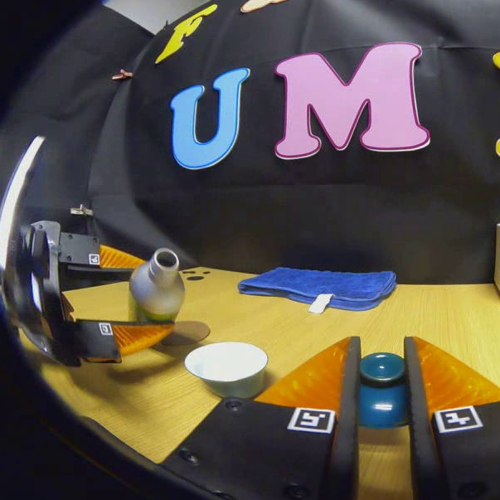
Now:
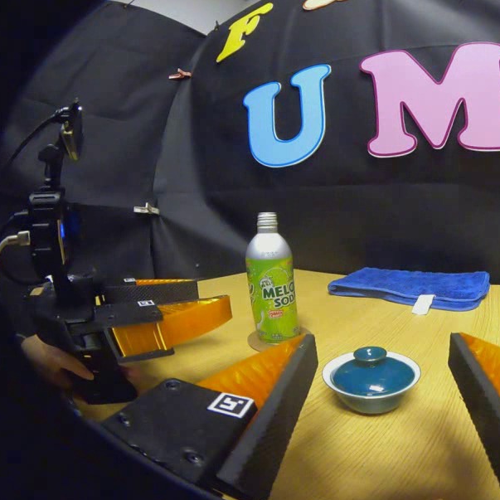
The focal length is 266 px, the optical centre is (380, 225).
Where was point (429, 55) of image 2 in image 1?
[343, 57]
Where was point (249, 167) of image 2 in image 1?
[171, 169]
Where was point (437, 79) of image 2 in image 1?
[345, 80]
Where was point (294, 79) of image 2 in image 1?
[216, 82]
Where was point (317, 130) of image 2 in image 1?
[231, 133]
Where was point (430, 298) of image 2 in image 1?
[328, 297]
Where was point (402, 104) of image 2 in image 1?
[309, 106]
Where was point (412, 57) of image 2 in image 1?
[325, 59]
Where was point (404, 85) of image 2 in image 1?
[313, 88]
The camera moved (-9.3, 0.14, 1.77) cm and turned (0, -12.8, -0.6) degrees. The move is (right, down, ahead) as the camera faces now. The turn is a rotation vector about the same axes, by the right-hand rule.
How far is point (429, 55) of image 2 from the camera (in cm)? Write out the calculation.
In image 1: (343, 57)
Lens distortion: too large to triangulate
Depth by eye ≈ 54.5 cm
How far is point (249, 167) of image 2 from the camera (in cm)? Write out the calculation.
In image 1: (171, 169)
Lens distortion: too large to triangulate
Depth by eye ≈ 82.5 cm
